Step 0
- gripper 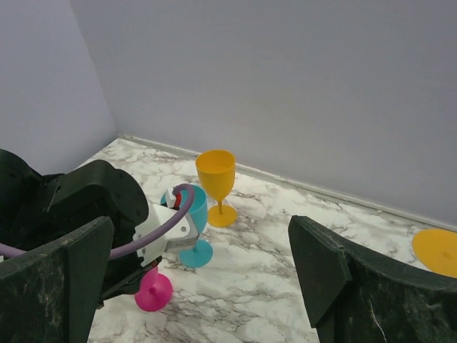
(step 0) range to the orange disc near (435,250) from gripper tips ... 31.9 cm
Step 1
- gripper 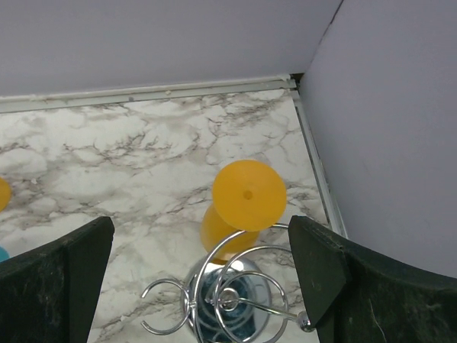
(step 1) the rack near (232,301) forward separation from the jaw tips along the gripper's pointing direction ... 7.4 cm
